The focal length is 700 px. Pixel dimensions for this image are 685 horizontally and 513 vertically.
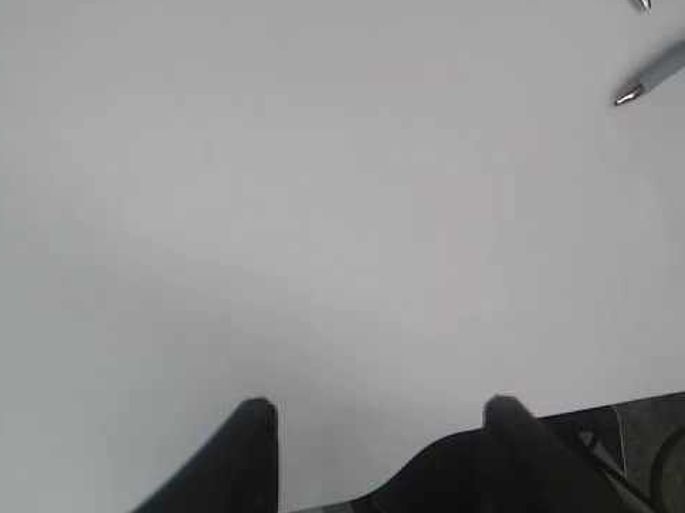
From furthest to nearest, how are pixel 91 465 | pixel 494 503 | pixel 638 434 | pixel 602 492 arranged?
pixel 638 434
pixel 91 465
pixel 494 503
pixel 602 492

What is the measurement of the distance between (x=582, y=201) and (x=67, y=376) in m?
0.285

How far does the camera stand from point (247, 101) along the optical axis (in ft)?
1.179

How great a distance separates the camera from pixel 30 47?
34.5 cm

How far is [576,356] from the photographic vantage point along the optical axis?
386 mm

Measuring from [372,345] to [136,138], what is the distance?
159mm

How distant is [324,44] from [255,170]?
0.075 m

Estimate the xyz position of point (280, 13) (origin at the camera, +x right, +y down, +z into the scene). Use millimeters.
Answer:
(-32, -124, 361)

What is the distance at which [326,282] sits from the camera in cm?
36.6

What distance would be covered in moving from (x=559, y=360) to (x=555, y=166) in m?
0.108

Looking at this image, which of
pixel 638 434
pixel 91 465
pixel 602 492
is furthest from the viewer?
pixel 638 434

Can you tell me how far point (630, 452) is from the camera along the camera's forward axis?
1306mm

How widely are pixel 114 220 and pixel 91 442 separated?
111mm

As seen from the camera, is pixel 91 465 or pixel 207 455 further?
pixel 91 465

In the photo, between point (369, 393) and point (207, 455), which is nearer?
point (207, 455)

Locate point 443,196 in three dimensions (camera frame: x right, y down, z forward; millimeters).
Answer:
(54, -32, 374)

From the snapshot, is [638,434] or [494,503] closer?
[494,503]

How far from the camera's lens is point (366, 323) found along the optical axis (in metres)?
0.369

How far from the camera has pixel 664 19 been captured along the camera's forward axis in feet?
1.282

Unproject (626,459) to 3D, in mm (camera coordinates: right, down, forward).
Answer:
(536, 385, 1305)

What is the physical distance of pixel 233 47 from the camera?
1.175 feet

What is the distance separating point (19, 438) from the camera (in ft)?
1.136

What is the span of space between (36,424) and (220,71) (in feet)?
0.644
